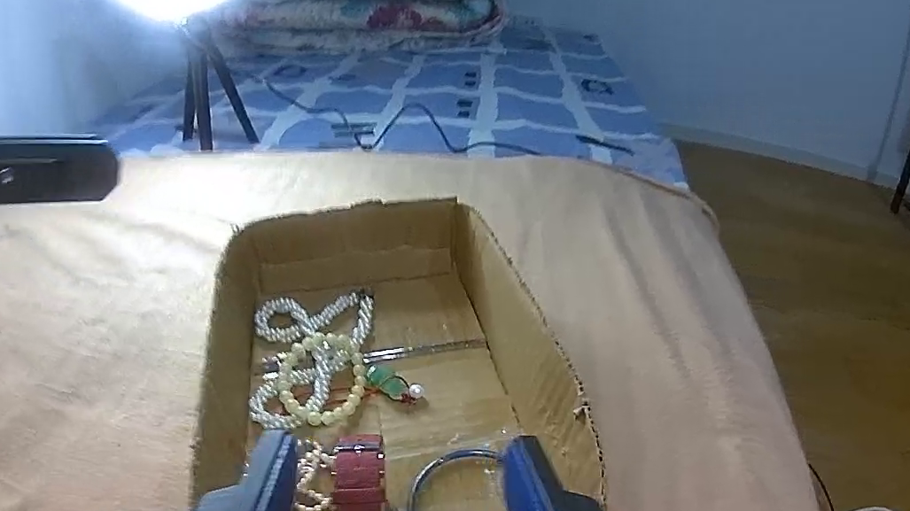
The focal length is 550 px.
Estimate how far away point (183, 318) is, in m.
0.40
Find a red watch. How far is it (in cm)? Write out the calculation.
Location: (357, 494)
Opposite edges: (332, 500), (385, 498)
Apparent size = √((385 − 332)² + (500 − 498)²) = 53 px
Actual size ≈ 2.1 cm
Distance = focal length × actual size ÷ apparent size = 550 × 2.1 ÷ 53 = 21.8 cm
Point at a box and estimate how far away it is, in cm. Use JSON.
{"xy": [431, 262], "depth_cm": 41.6}
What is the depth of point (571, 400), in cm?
25.0
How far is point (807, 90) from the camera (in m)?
1.31
